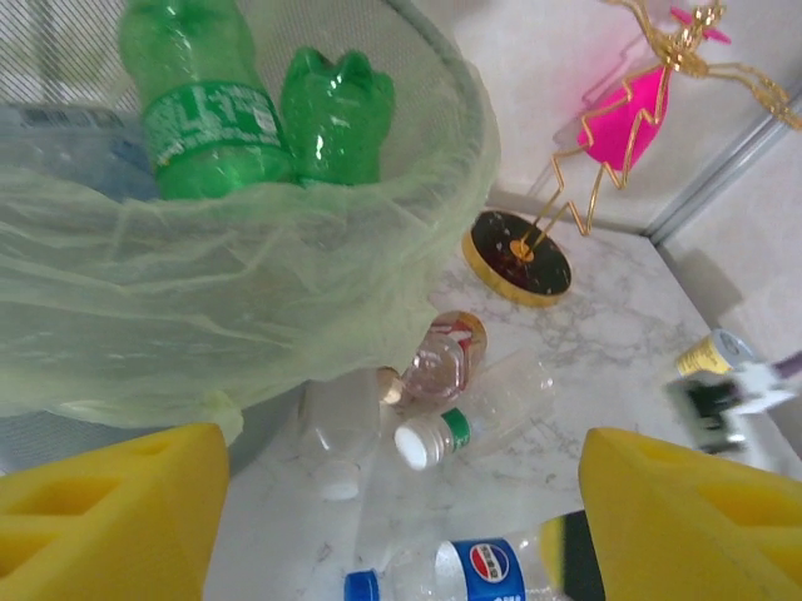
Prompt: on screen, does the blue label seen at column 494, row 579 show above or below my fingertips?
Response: The blue label seen at column 494, row 579 appears below the fingertips in the camera image.

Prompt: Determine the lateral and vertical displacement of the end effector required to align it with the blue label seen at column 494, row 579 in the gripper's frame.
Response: The in-plane displacement from the gripper axis to the blue label seen at column 494, row 579 amounts to 2.3 inches right and 9.5 inches down.

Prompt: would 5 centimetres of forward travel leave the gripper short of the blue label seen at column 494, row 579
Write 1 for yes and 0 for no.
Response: 1

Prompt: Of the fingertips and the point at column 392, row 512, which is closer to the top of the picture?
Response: The fingertips are closer to the top edge than the point at column 392, row 512.

